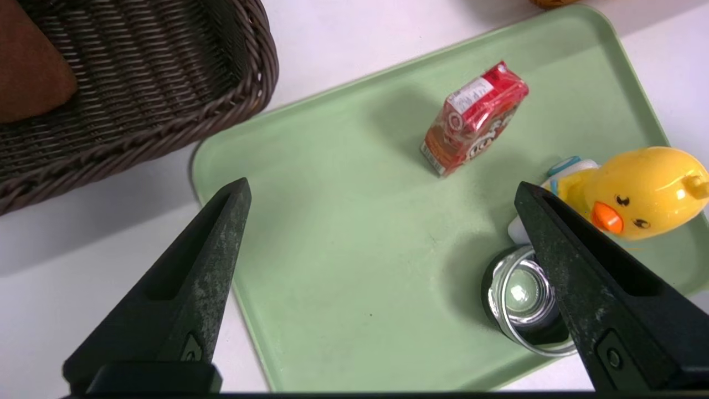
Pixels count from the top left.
The segment joining point [408, 152] and the brown towel at [30, 66] has a length of 10.7 inches.
Comparing how far the dark brown basket at [167, 127] and point [300, 153] are from the camera, the farther is point [300, 153].
The distance from the dark brown basket at [167, 127] to point [300, 153] is 4.6 inches.
The distance from the camera to the brown towel at [30, 66] comes out to 9.2 inches.
Between point [309, 73] and point [231, 16], the one that comes first in depth is point [231, 16].
distance from point [660, 62] to point [231, 16] is roughly 15.0 inches
The segment joining point [432, 104] and point [369, 271] has a length of 6.0 inches.
